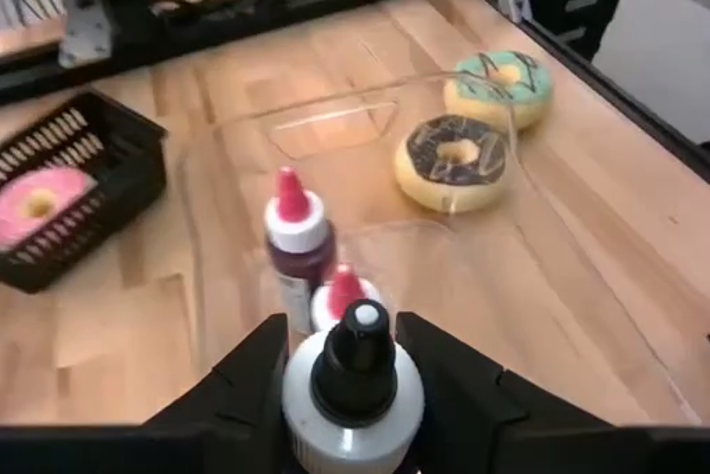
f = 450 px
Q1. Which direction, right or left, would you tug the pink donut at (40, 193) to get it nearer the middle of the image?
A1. Right

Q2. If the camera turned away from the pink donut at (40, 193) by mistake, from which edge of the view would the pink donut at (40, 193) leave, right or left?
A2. Left

